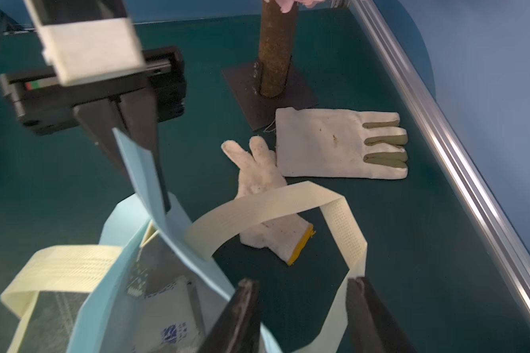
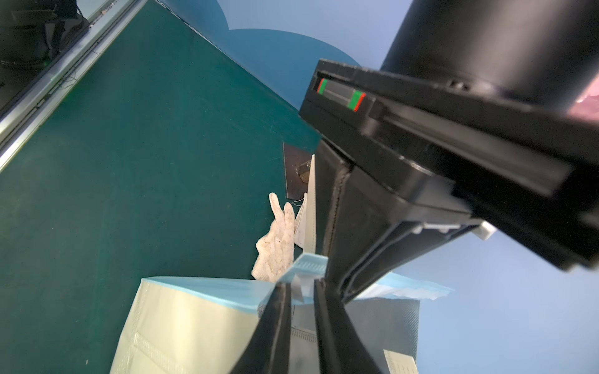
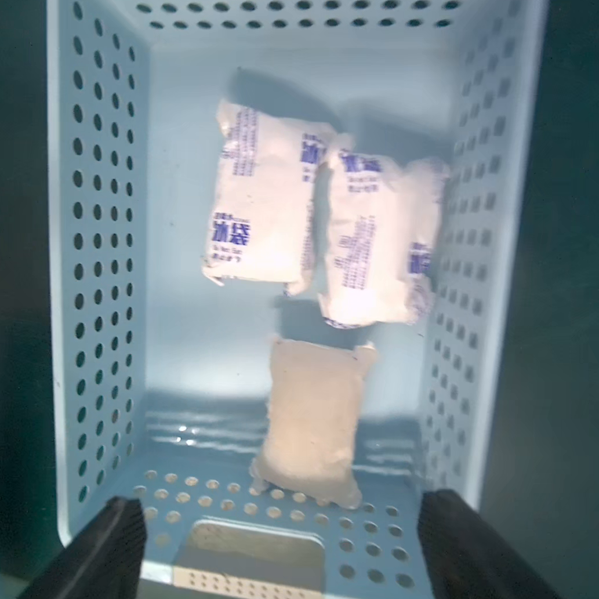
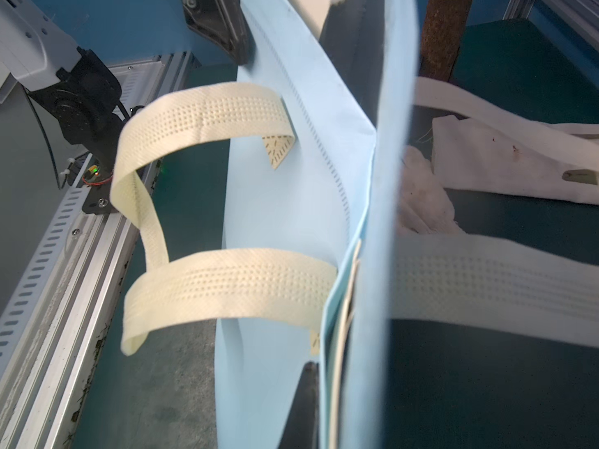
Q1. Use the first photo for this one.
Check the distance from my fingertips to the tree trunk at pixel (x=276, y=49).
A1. approximately 383 mm

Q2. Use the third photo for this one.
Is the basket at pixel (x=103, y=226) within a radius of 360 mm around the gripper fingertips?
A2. yes

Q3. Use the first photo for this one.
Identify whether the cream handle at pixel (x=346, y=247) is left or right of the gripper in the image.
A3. right

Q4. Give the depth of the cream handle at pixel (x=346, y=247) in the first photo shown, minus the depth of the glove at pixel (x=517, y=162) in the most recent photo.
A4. -210 mm

